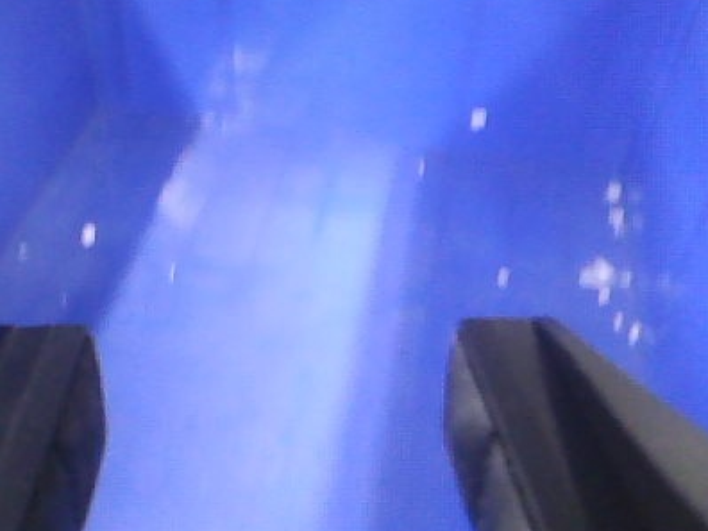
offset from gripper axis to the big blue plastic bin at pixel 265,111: right: 0.9 centimeters; down: 9.8 centimeters
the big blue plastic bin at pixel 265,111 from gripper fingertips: 39.6 centimeters
